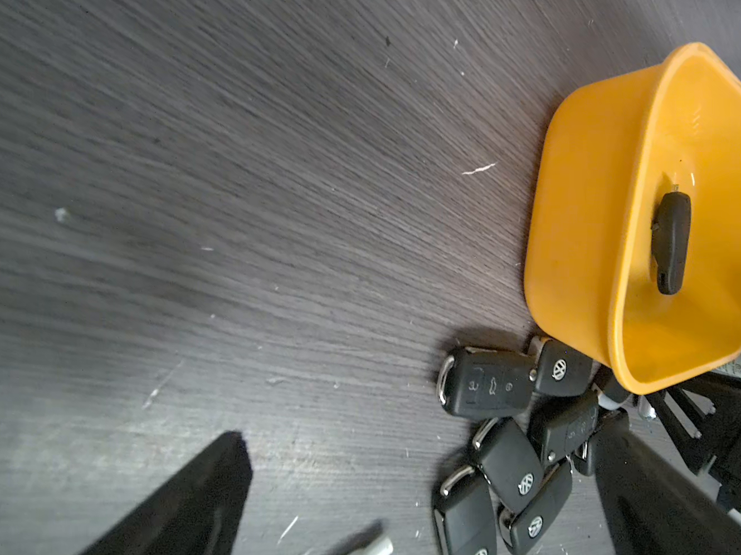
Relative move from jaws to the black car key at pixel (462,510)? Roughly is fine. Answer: right by 0.02 m, then down by 0.12 m, then forward by 0.06 m
